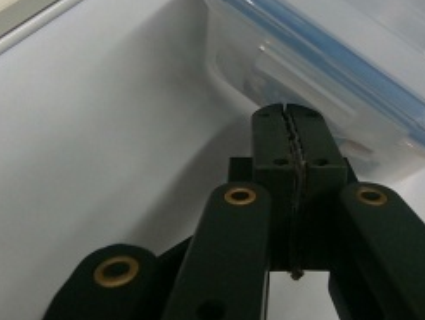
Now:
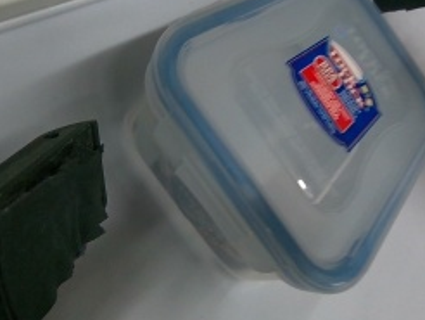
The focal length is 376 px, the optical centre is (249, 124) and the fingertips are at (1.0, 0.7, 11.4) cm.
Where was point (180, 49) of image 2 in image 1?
out of view
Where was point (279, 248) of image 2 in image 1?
[400, 108]
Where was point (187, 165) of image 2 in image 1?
[265, 51]
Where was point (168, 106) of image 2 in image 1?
out of view
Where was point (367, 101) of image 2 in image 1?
out of view
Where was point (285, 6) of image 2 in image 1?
out of view
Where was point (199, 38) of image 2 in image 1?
out of view
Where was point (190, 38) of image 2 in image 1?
out of view
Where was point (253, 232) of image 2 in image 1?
[362, 100]
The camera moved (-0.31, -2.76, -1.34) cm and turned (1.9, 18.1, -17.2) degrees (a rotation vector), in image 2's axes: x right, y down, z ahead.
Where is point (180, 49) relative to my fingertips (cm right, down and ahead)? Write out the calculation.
Same point in image 1: out of view, so can't triangulate
Depth by eye ≈ 10.5 cm
Right of the camera = (x - centre x) × depth / focal length = (180 - 249) × 10.5 / 376 = -1.9 cm
Down from the camera = (y - centre y) × depth / focal length = (49 - 124) × 10.5 / 376 = -2.1 cm
From the fingertips = (right, down, depth) - fingertips = (-1.9, -2.1, 10.5) - (1.0, 0.7, 11.4) = (-2.9, -2.8, -0.9) cm
Between the fingers? no
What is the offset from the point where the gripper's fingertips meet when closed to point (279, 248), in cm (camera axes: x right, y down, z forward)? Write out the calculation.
Same point in image 1: (400, 108)
Lens distortion: small
Without the rotation = (400, 108) rotated by (-1.9, -18.1, 17.2) degrees = (272, 146)
Parallax in y = 146 - 248 = -102 px
Pixels from centre = 146 - 124 = 22 px
Depth = (focal length × move down - pixels from centre × move ahead) / parallax = (376 × (-2.76) - 22 × (-1.34)) / (-102) = (-1037.76 - (-29.48)) / (-102) = -1008.28 / (-102) = 9.9 cm
Right of the camera = (x - centre x) × depth / focal length = (279 - 249) × 9.9 / 376 = 0.8 cm
Down from the camera = (y - centre y) × depth / focal length = (248 - 124) × 9.9 / 376 = 3.3 cm
From the fingertips = (right, down, depth) - fingertips = (0.8, 3.3, 9.9) - (1.0, 0.7, 11.4) = (-0.2, 2.6, -1.5) cm
Between the fingers? no
